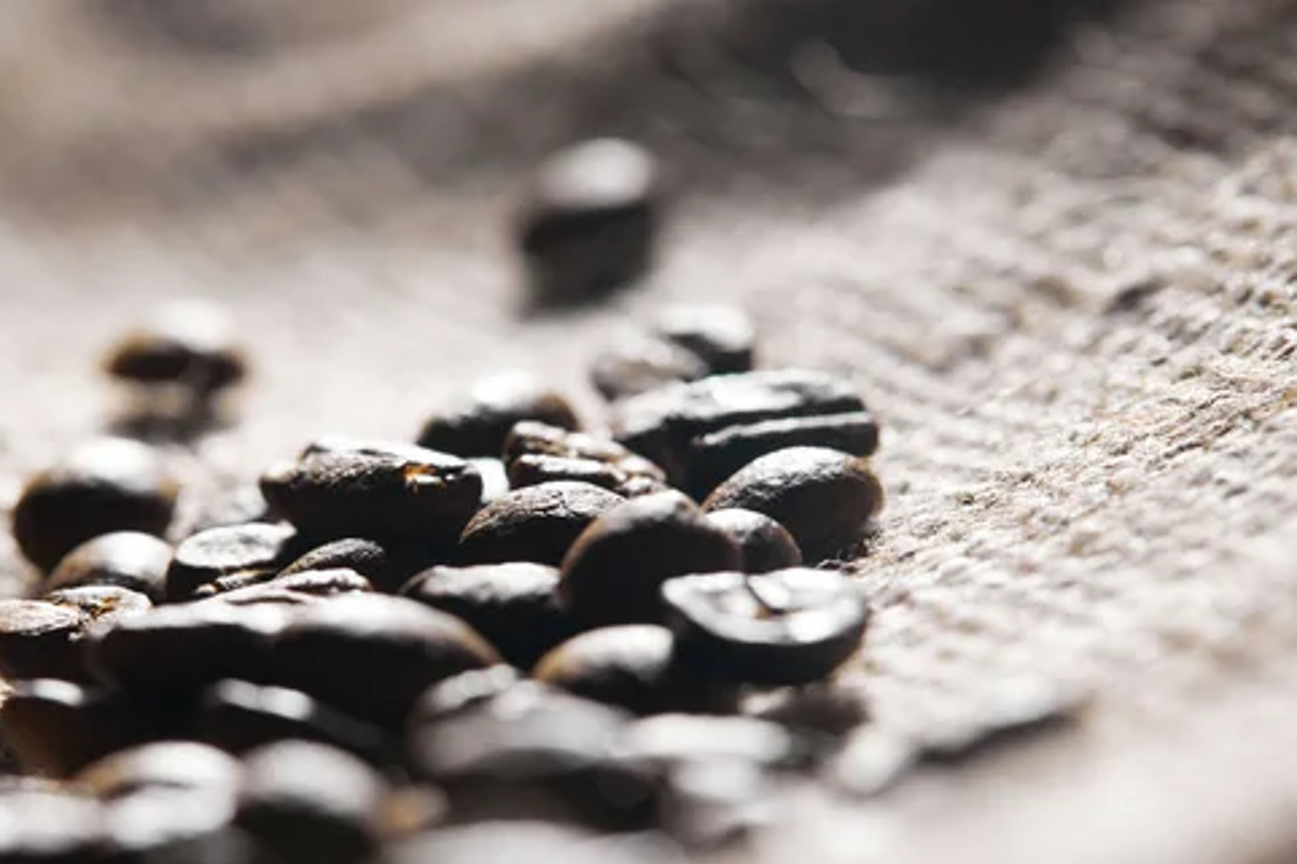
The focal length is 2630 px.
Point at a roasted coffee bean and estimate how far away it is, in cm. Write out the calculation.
Location: (725, 410)
Opposite edges: (614, 432), (851, 386)
Size in pixels = √((851 − 614)² + (432 − 386)²) = 241 px
Actual size ≈ 1.2 cm
Depth = focal length × actual size / size in pixels = 2630 × 1.2 / 241 = 13.1 cm
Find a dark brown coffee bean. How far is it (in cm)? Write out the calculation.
Location: (375, 655)
Opposite edges: (238, 674), (499, 655)
Size in pixels = √((499 − 238)² + (674 − 655)²) = 262 px
Actual size ≈ 1.0 cm
Depth = focal length × actual size / size in pixels = 2630 × 1.0 / 262 = 10.0 cm
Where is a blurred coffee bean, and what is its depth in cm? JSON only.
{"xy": [375, 491], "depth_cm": 12.0}
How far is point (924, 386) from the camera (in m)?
0.140
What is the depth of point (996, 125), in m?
0.167
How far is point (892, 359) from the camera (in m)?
0.144
